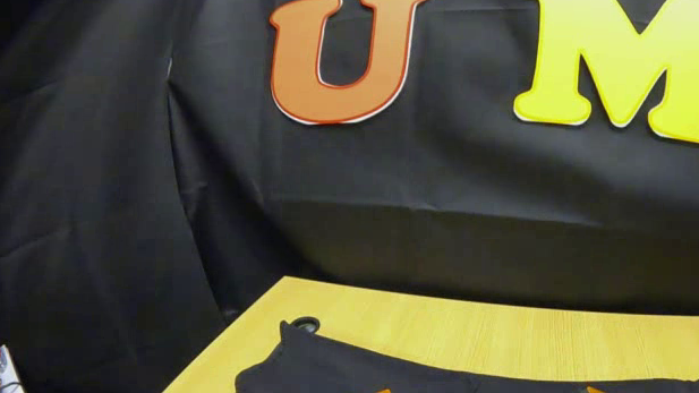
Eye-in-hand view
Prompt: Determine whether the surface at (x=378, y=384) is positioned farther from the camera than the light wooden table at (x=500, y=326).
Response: Nope.

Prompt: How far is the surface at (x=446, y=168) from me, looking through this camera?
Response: It's roughly 54.0 centimetres from the lens.

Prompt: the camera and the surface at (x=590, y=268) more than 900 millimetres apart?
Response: Nope.

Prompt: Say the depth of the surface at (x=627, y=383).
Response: The surface at (x=627, y=383) sits about 29.2 centimetres away.

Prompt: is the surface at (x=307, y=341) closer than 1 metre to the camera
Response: Yep.

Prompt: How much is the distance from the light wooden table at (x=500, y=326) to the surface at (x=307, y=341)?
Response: My estimate is 30.2 centimetres.

